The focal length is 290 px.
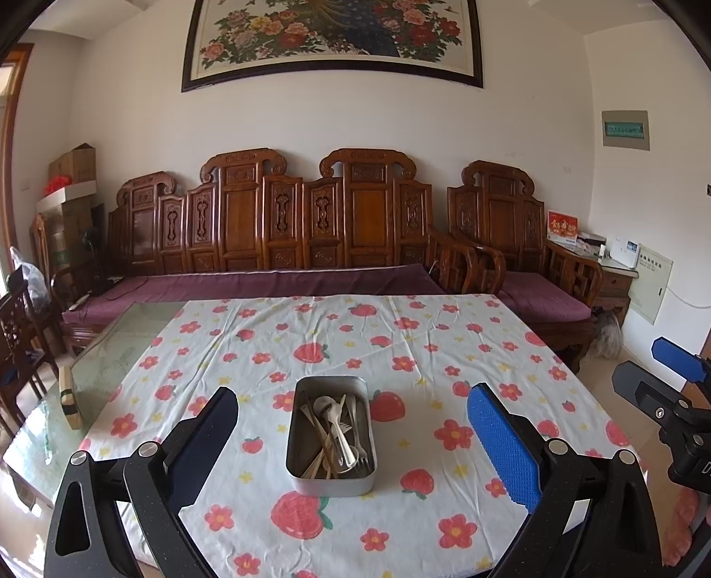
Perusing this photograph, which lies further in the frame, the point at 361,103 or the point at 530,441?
the point at 361,103

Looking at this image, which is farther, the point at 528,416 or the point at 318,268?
the point at 318,268

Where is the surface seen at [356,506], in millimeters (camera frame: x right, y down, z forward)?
(2, 291, 303)

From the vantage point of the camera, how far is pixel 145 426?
0.383m

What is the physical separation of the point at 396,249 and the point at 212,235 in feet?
3.391

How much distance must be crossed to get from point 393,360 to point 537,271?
146.0 centimetres

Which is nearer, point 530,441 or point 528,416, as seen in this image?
point 530,441

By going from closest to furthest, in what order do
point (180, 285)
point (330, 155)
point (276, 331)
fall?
1. point (276, 331)
2. point (180, 285)
3. point (330, 155)

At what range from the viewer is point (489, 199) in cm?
150.2

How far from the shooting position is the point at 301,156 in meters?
1.445

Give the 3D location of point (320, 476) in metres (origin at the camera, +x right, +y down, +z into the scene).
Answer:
(-0.049, 0.258, 0.334)

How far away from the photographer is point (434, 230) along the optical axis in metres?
1.462

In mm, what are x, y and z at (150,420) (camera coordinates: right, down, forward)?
(-392, 243, 398)

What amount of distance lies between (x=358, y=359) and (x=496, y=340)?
1.229ft

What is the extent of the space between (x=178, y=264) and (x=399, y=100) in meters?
1.584

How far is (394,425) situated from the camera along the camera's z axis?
0.445 meters

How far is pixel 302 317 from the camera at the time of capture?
2.589 feet

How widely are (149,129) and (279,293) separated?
4.739 ft

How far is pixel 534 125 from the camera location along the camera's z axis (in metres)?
1.380

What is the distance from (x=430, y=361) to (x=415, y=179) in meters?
1.201

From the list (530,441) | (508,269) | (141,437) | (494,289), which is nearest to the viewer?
(530,441)

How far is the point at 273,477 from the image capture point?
0.340 meters

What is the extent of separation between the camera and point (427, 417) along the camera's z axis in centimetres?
45.9
